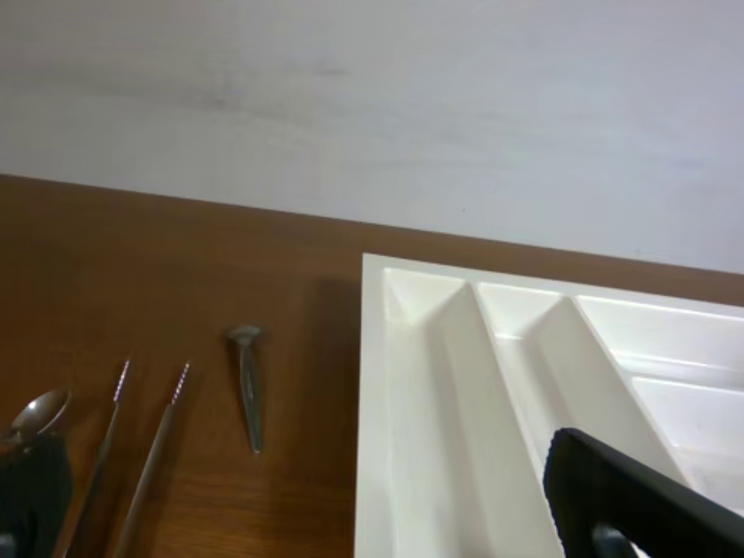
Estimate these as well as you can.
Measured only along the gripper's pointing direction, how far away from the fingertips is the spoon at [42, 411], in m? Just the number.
0.17
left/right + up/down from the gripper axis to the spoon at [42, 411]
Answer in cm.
left 17; down 14
